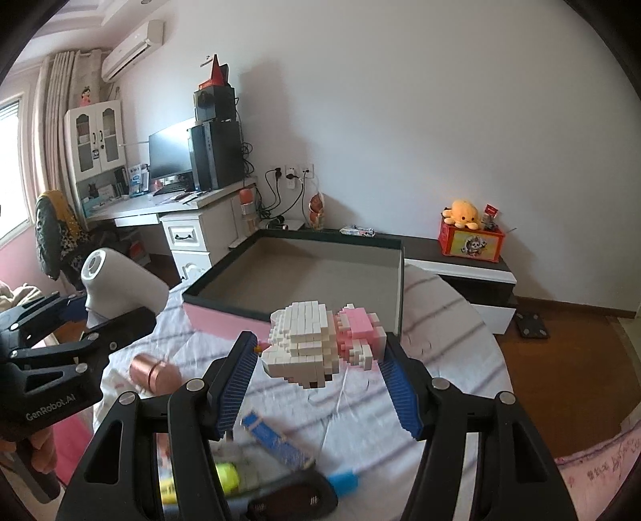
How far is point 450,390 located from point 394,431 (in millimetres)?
155

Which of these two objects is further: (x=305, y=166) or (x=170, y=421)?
(x=305, y=166)

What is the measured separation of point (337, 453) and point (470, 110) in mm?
1377

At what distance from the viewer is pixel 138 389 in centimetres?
21.2

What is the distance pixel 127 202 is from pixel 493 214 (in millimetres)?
2346

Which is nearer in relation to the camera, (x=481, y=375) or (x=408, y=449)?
(x=408, y=449)

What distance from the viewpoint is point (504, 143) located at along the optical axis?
0.846 meters

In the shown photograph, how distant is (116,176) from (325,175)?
1.965 m

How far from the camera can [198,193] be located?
3.584 ft

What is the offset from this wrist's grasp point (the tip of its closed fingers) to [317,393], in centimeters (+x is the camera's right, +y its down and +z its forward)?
(0.0, 8.1, 9.7)

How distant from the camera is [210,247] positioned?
1.078 meters

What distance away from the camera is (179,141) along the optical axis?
120.3 centimetres

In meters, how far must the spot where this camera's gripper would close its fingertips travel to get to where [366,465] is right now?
0.130

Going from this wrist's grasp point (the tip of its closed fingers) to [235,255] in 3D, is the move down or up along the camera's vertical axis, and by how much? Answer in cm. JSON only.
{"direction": "up", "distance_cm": 6.9}

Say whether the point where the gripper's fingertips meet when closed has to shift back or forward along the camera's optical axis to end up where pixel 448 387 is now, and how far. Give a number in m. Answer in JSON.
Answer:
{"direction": "back", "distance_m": 0.062}

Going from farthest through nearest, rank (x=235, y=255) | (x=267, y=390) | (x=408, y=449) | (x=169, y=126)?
(x=169, y=126) → (x=235, y=255) → (x=267, y=390) → (x=408, y=449)

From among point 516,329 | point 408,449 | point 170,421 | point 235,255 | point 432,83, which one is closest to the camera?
point 170,421

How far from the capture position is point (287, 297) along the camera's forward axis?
358mm

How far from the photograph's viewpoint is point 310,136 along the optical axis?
1.149 metres

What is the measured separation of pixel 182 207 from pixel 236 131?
1.747 ft

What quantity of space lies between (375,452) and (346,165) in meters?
1.248

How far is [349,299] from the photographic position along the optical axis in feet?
1.146

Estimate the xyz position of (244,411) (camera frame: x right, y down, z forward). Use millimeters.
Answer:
(-70, 134, 208)

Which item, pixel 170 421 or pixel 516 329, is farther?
pixel 516 329

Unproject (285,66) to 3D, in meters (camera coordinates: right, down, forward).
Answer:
(-0.159, -1.107, 0.963)

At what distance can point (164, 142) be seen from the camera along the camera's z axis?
1.229 metres

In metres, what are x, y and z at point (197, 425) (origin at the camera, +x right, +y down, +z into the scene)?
(-0.032, 0.041, 0.053)
